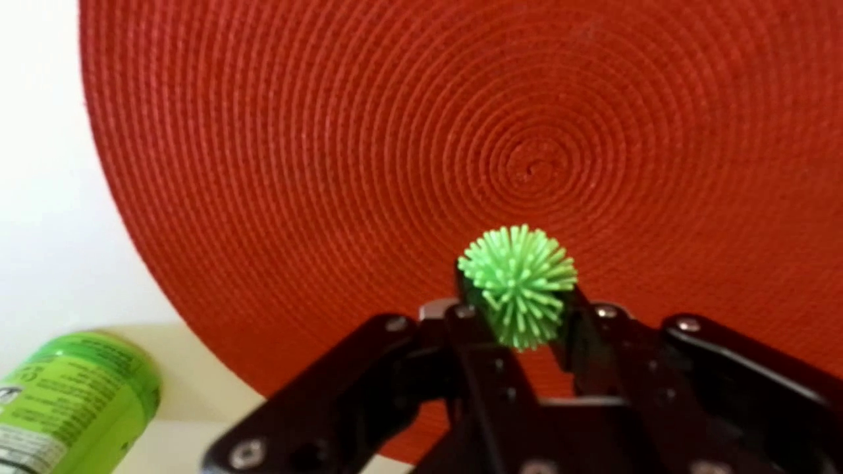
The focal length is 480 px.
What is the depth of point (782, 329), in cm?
22.3
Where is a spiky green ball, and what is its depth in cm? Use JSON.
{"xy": [516, 265], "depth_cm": 14.5}
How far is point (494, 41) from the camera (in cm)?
18.0
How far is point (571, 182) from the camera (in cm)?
20.0
